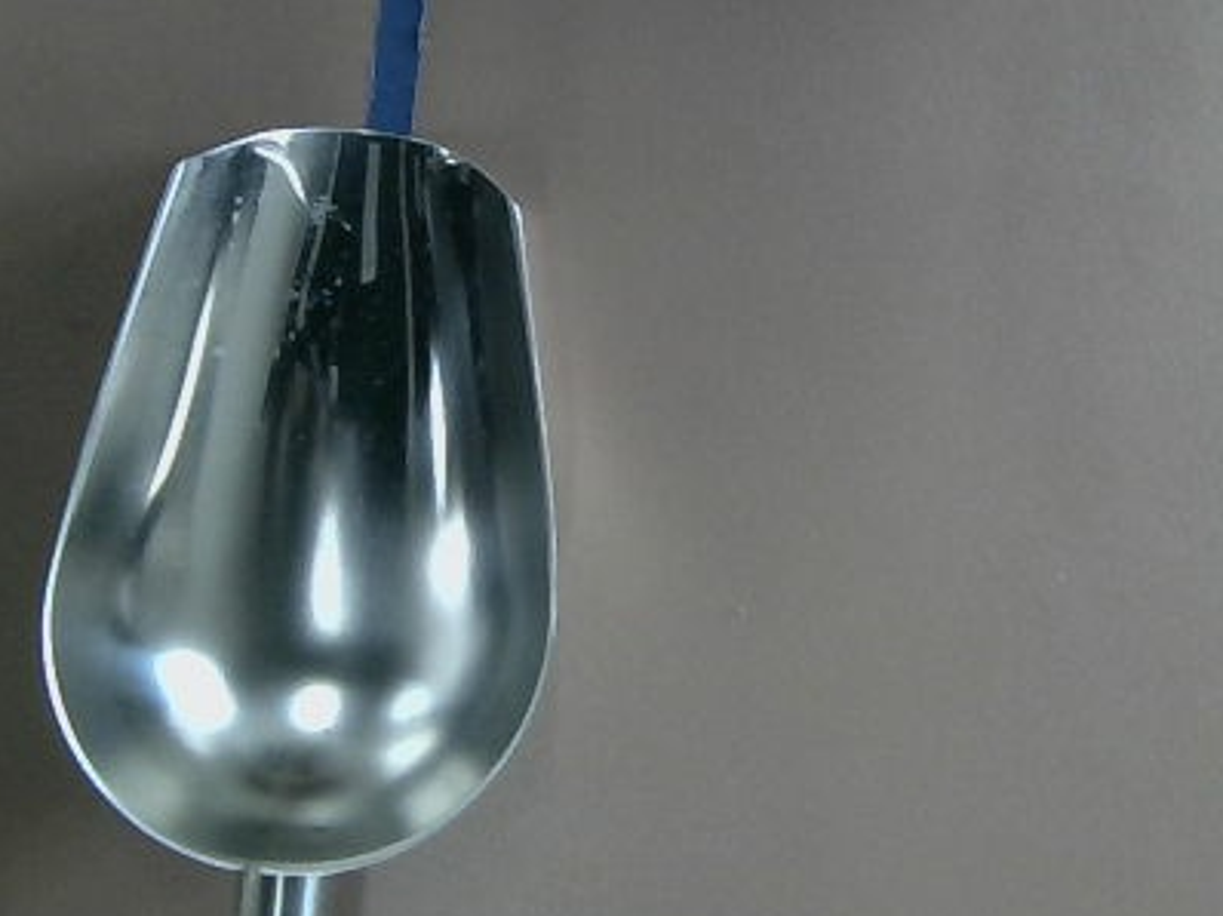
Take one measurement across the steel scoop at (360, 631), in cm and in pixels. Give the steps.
Actual size ≈ 9.8 cm
Opposite edges: (58, 550), (539, 679)
Size in the image = sqrt((539 - 58)^2 + (679 - 550)^2) = 498 px
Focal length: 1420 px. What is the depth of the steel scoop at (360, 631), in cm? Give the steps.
Distance from the camera = focal length * actual size / size in the image = 1420 * 9.8 / 498 = 27.9 cm
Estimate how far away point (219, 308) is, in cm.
29.0
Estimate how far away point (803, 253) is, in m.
0.32
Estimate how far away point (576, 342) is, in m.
0.32
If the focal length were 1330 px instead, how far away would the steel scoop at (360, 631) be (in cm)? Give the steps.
Distance from the camera = focal length * actual size / size in the image = 1330 * 9.8 / 498 = 26.2 cm
